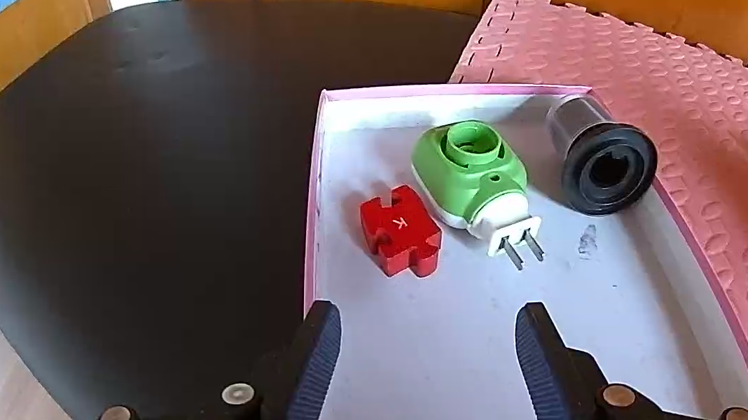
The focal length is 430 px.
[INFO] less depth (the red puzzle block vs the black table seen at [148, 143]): The red puzzle block
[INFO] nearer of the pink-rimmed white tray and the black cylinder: The pink-rimmed white tray
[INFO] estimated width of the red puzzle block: 4 cm
